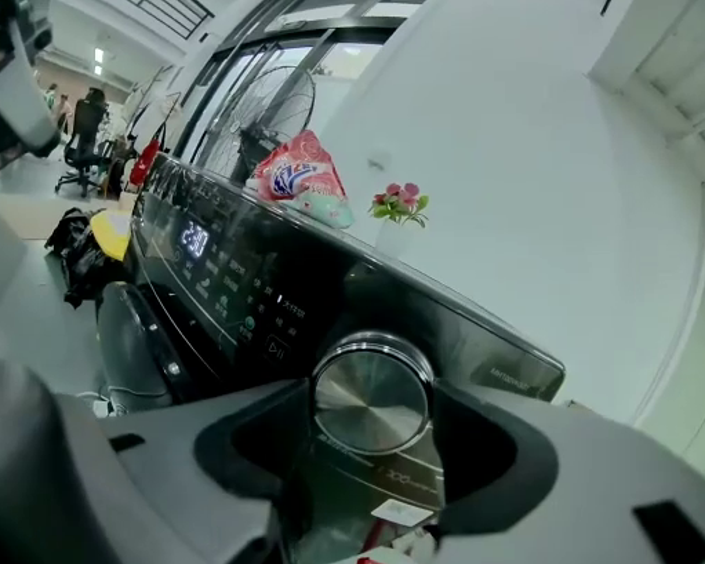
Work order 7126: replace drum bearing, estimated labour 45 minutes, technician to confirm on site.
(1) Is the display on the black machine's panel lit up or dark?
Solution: The display is lit up, showing glowing digits.
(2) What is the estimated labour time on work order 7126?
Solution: 45 minutes
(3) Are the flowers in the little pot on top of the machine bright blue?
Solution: No, the flowers are a pinkish red.
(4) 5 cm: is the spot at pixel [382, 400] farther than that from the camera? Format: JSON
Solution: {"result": true}
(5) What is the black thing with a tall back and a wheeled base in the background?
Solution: An office chair
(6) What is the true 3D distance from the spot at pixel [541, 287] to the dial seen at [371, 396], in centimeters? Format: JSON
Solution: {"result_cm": 93}
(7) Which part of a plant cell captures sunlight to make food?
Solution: The chloroplast
